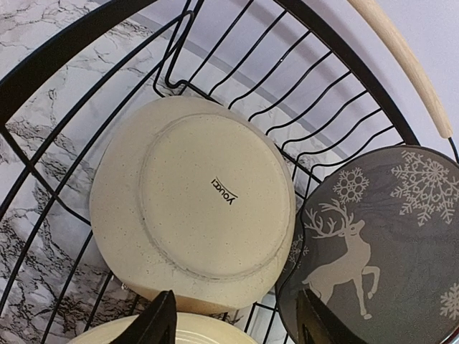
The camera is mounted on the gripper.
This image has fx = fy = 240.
Q: I'm aiming for the speckled cream plate seen at 191,206: left or right from here? Use a full sentence.
A: To grasp the speckled cream plate seen at 191,206, the jaws have to slide left.
Q: how far is the grey reindeer plate seen at 378,261 away from the gripper tips
Use a full sentence.
A: The Euclidean distance from the gripper fingertips to the grey reindeer plate seen at 378,261 is 0.149 m.
Q: What's the remaining forward stroke to the speckled cream plate seen at 191,206? Use a full sentence.
A: Only counting the approach direction, the speckled cream plate seen at 191,206 is forward of the fingertip plane by 0.084 m.
